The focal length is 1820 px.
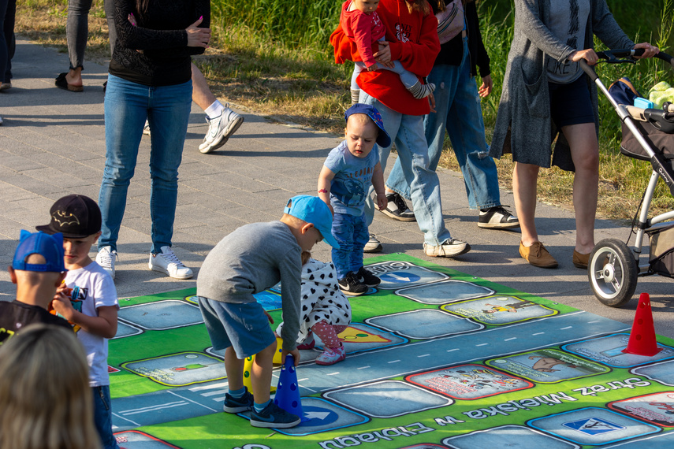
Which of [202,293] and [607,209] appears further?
[607,209]

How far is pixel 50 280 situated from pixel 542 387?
3507mm

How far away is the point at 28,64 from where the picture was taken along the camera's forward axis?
22.5m

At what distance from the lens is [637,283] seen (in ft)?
38.8

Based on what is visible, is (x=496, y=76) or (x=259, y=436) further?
(x=496, y=76)

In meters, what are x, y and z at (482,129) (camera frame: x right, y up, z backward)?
(1.11, 0.72, -13.83)

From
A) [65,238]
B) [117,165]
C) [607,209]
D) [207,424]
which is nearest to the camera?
[65,238]

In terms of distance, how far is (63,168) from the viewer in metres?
15.5

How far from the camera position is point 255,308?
7.62 metres

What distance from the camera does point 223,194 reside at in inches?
575

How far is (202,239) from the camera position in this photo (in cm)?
1263

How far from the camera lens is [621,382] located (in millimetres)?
8820

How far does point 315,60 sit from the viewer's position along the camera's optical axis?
24668 millimetres

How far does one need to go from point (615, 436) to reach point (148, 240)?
5456 millimetres

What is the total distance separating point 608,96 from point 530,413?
140 inches

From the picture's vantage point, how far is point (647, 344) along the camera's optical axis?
949 cm

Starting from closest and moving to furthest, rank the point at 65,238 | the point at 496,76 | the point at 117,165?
the point at 65,238 → the point at 117,165 → the point at 496,76

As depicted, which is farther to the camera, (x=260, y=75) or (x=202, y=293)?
(x=260, y=75)

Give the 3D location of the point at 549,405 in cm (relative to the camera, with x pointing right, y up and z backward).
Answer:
(96, -82, -828)

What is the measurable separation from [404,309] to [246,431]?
10.5 ft

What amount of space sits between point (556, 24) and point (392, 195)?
2757 millimetres

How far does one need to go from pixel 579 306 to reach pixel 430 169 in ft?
6.36

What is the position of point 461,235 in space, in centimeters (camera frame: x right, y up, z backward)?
(92, -8, -1354)
